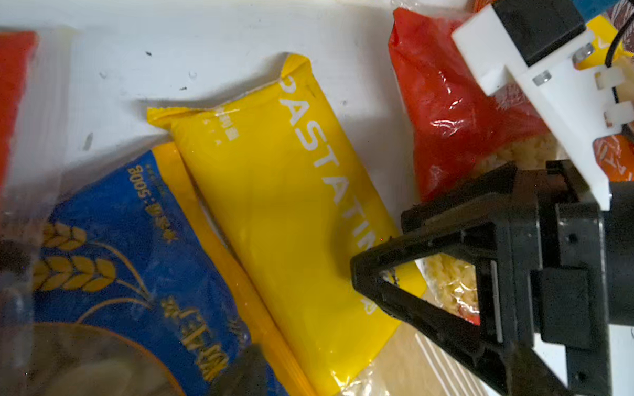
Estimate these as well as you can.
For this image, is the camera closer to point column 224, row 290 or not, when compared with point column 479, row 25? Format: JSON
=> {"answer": false}
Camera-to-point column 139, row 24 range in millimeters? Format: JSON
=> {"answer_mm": 199}
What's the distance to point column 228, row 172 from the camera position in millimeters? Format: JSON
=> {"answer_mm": 178}
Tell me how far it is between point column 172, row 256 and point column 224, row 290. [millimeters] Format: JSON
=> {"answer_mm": 24}
